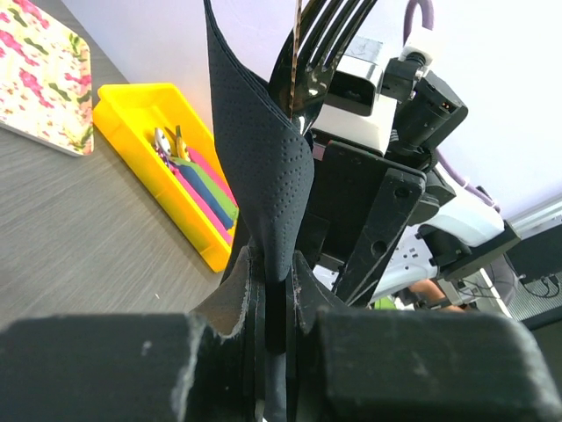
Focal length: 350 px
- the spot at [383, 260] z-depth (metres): 0.21
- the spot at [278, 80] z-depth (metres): 0.11
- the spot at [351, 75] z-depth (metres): 0.17
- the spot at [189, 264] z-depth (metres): 0.58
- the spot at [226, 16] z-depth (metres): 0.69
